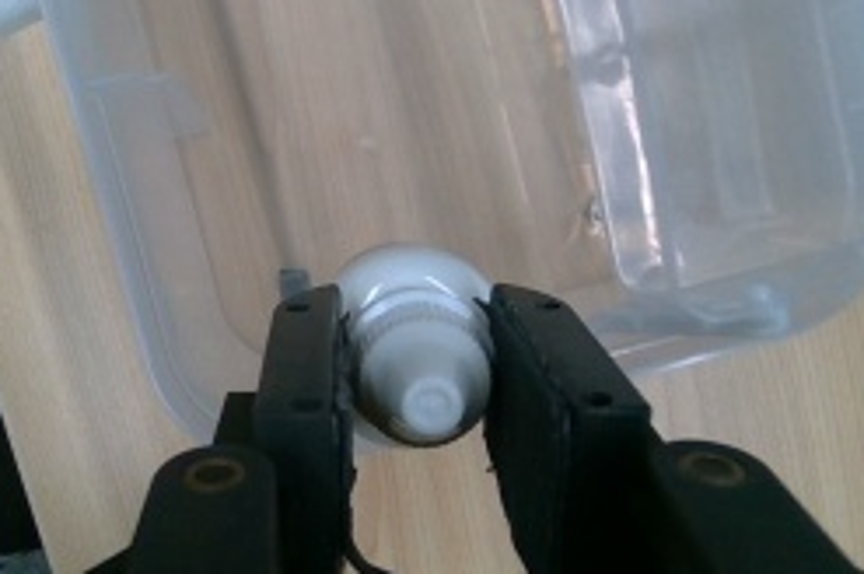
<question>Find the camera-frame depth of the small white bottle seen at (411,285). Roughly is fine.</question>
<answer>11 cm</answer>
